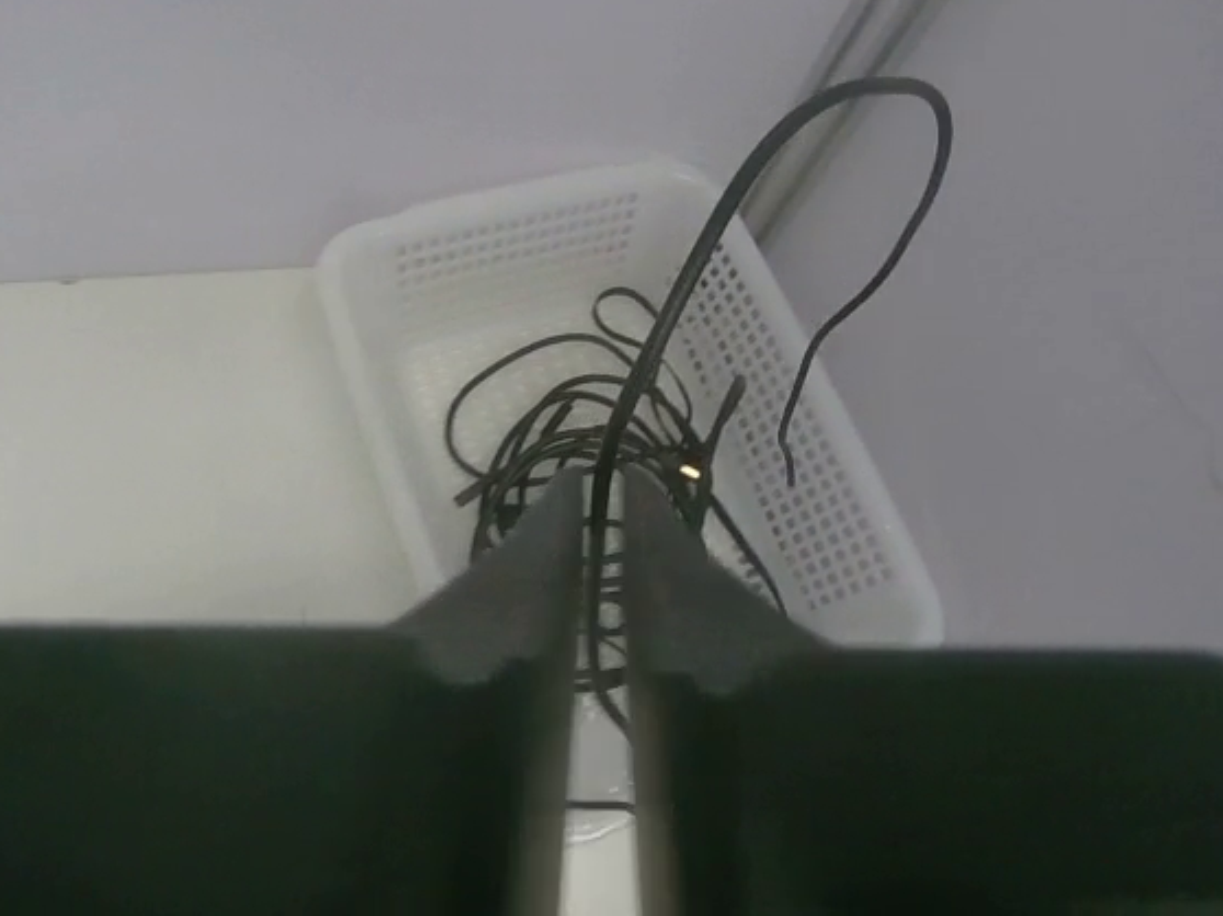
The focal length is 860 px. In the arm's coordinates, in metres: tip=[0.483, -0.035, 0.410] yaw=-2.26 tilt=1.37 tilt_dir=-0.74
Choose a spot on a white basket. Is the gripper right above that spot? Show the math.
White basket: at (432, 290)
Spot straight below the gripper: (450, 739)
Error right in the picture ~ -0.036 m
Error up in the picture ~ 0.267 m
Picture right, in the arm's axes = (cos(yaw), sin(yaw)) = (cos(-2.26), sin(-2.26)) = (-0.636, -0.772)
Picture up, in the arm's axes = (-sin(yaw), cos(yaw)) = (0.772, -0.636)
Move = error right * picture right + error up * picture up = -0.036 * (-0.636, -0.772) + 0.267 * (0.772, -0.636) = (0.229, -0.142) m
New position = tip + move = (0.483, -0.035) + (0.229, -0.142) = (0.712, -0.177) m
Distance to move = sqrt(0.229**2 + (-0.142)**2) = 0.269 m
Lined up (within 0.02 m)? 0.269 >= 0.02, so no
